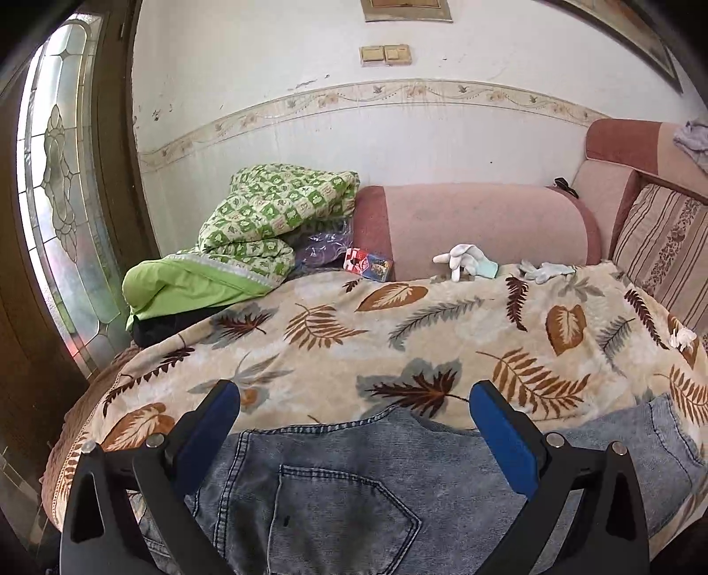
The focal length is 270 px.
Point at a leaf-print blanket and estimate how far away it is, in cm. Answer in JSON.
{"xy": [335, 346], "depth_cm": 44.3}
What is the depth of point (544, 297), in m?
0.48
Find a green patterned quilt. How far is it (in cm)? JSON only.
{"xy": [239, 258], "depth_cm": 57.1}
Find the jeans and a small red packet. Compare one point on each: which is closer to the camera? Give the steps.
Jeans: pixel (397, 492), depth ≈ 20.2 cm
Small red packet: pixel (370, 266), depth ≈ 66.9 cm
Depths: 20.2 < 66.9
Closer to the camera: jeans
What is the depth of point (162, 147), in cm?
80.7
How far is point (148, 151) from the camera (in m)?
0.78
